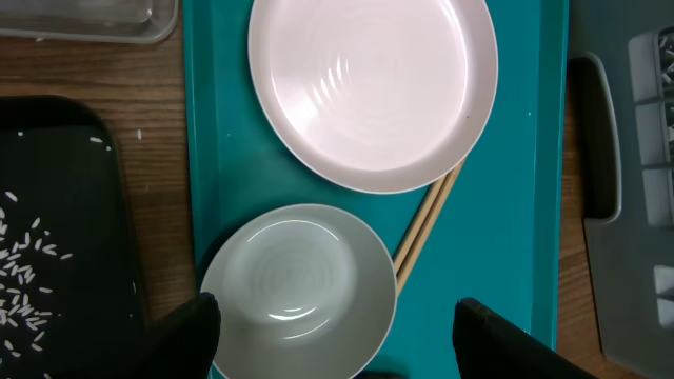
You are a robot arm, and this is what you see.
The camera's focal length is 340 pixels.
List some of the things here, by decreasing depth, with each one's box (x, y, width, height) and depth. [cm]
1. teal tray: [183, 0, 385, 379]; 29.9 cm
2. wooden chopstick: [394, 161, 70, 133]; 27.0 cm
3. light gray bowl: [201, 204, 195, 175]; 24.5 cm

